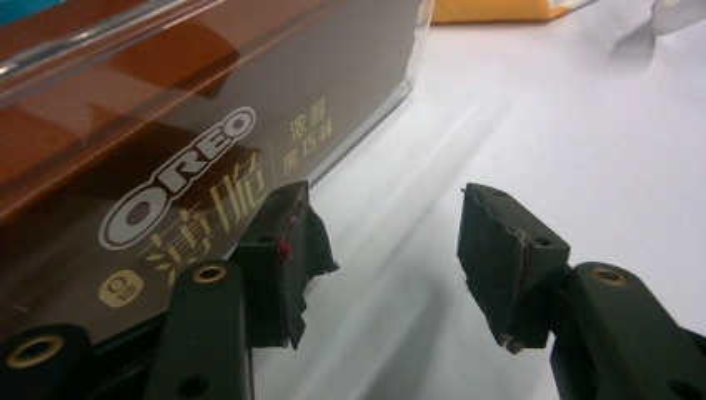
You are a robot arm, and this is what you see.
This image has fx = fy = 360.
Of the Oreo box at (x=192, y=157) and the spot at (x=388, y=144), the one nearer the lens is the Oreo box at (x=192, y=157).
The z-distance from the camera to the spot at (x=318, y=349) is 10 cm.
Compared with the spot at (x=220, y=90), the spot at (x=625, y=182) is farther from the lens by 7 cm.
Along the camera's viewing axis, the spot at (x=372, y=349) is 10 cm out.
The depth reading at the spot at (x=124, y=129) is 6 cm.
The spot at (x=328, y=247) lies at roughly 9 cm from the camera.
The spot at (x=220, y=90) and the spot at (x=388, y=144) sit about 9 cm from each other.
